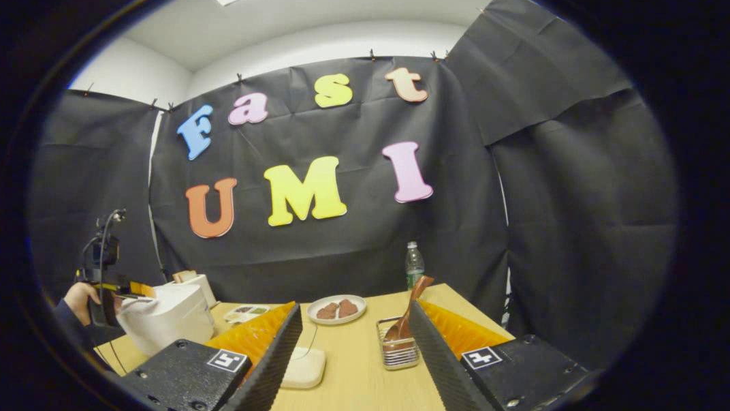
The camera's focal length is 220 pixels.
(1) which of the spot at pixel <324, 111> and the spot at pixel <259, 283> does the camera see from farther away
1) the spot at pixel <324, 111>
2) the spot at pixel <259, 283>
Solution: 1
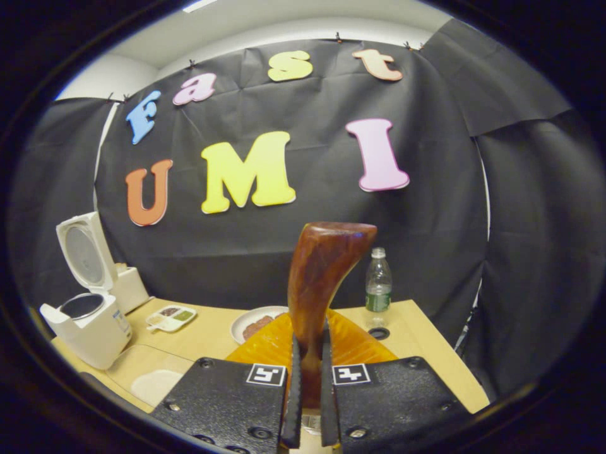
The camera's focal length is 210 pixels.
(2) which of the spoon located at <320, 277> and the small divided dish located at <172, 317> does the camera see from farther away
1) the small divided dish
2) the spoon
Solution: 1
